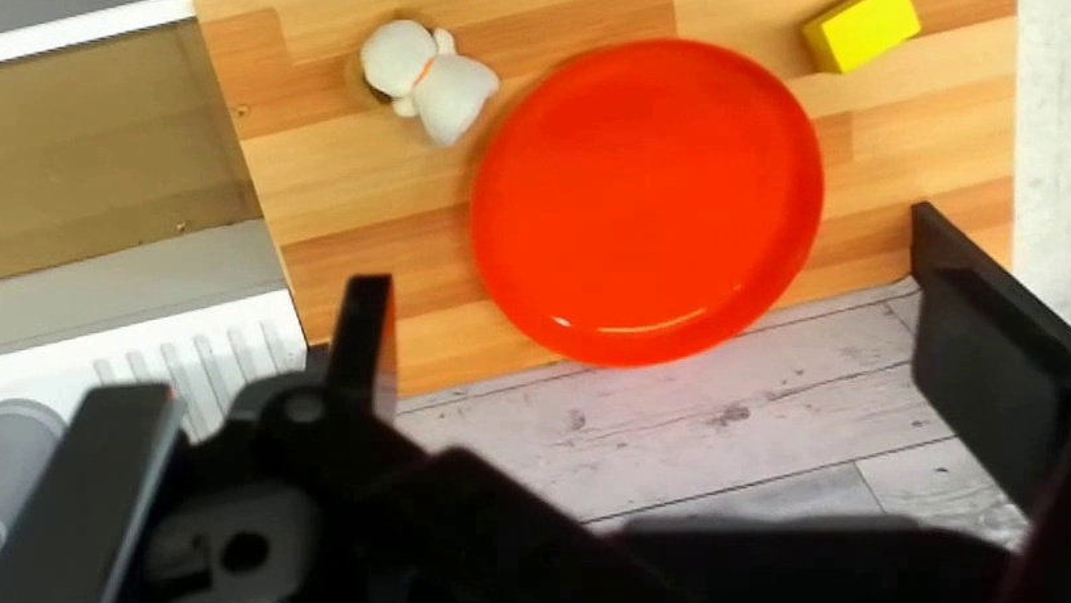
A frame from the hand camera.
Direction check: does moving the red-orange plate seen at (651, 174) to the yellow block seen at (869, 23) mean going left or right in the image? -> Right.
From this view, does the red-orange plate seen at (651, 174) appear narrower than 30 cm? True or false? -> True.
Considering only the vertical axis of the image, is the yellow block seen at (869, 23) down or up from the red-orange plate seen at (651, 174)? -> Up.
